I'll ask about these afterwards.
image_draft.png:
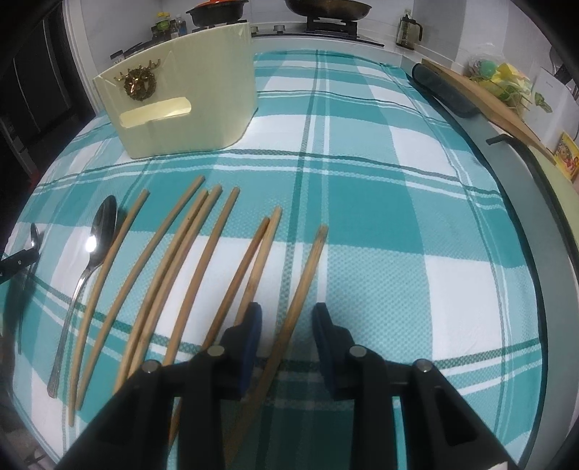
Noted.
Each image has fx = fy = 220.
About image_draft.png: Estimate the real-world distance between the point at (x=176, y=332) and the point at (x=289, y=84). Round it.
Roughly 38cm.
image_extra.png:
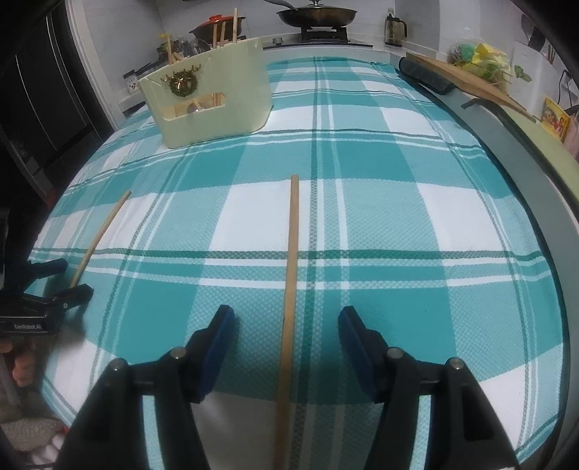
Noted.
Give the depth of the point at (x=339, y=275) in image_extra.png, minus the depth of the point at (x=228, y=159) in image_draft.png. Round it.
-5cm.
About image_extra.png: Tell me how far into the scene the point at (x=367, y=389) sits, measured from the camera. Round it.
Roughly 7cm.
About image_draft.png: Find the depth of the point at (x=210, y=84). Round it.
Roughly 14cm.
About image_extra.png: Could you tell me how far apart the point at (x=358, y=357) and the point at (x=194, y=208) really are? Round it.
Roughly 18cm.
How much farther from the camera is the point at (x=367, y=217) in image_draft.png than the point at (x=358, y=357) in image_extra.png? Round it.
7cm.
